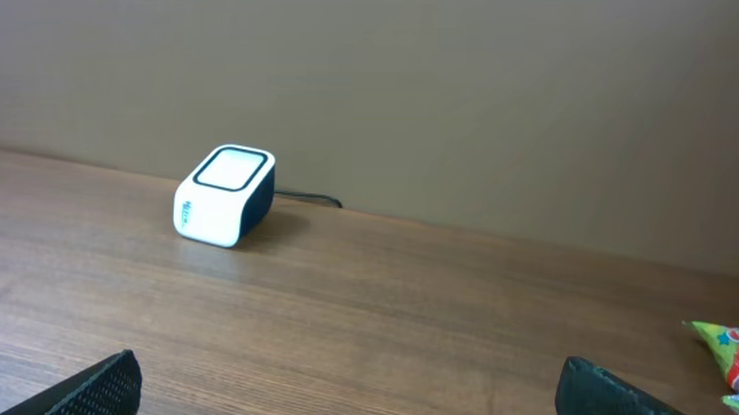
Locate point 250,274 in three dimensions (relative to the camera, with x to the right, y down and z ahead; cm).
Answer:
(-12.9, 7.2, 46.1)

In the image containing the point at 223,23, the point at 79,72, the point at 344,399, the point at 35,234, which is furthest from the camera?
the point at 79,72

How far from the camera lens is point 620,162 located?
56.5cm

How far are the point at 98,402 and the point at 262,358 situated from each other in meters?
0.291

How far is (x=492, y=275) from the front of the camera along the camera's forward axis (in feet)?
1.713

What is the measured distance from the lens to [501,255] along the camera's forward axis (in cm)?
57.2

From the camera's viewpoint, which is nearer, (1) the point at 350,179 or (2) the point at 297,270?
(2) the point at 297,270

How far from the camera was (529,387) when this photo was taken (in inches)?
14.21

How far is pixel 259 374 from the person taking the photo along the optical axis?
0.335 metres

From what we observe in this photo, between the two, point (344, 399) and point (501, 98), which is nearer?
point (344, 399)

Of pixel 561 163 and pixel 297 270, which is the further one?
pixel 561 163

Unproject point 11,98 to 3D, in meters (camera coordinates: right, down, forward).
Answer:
(-0.576, -0.177, 0.667)

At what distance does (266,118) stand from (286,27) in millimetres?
125

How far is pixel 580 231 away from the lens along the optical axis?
61.0 centimetres

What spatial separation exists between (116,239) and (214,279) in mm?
147

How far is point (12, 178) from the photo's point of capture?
1.999 ft

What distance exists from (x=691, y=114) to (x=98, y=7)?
0.778 metres

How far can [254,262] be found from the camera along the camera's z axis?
0.485m

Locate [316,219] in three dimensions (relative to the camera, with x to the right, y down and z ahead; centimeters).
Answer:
(-7.5, 1.7, 60.1)

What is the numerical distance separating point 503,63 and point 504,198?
0.179m

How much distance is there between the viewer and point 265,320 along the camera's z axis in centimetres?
39.5

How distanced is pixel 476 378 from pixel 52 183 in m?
0.633

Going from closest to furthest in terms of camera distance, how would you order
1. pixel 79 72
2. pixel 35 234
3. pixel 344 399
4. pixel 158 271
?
pixel 344 399
pixel 158 271
pixel 35 234
pixel 79 72
